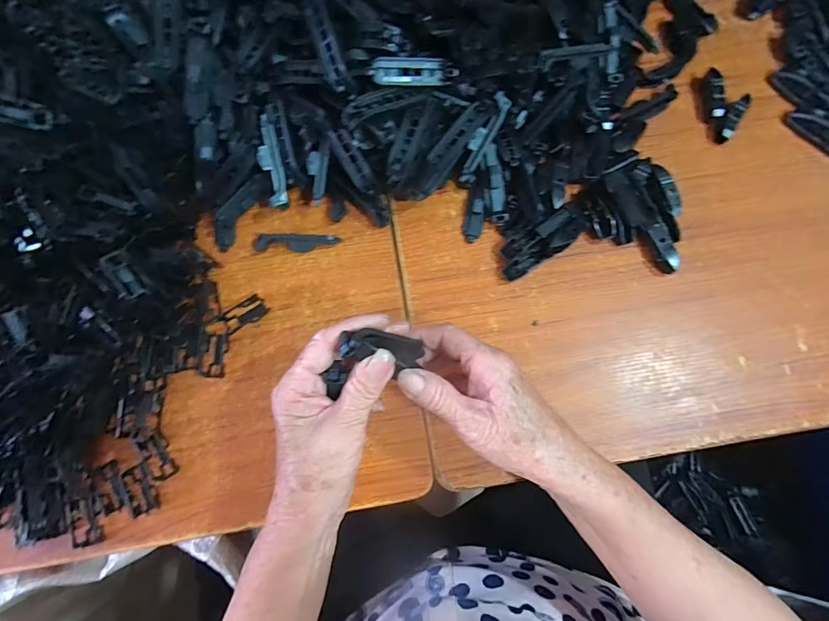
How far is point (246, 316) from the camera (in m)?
0.362
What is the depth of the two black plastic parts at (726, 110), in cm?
39.4
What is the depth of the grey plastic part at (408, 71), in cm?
32.1
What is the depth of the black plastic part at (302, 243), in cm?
37.4
